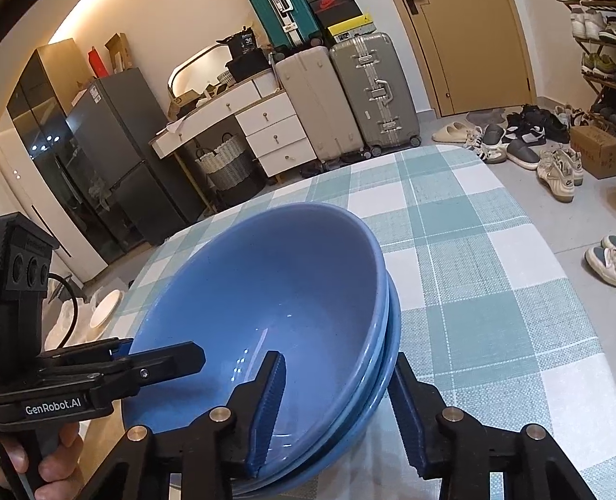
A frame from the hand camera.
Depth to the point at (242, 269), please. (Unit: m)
0.21 meters
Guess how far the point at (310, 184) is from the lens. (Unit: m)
0.49 meters
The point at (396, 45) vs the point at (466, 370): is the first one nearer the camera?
no
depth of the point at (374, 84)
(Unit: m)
1.37 meters
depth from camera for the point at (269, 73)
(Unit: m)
1.47 meters
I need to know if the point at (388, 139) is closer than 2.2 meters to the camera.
yes
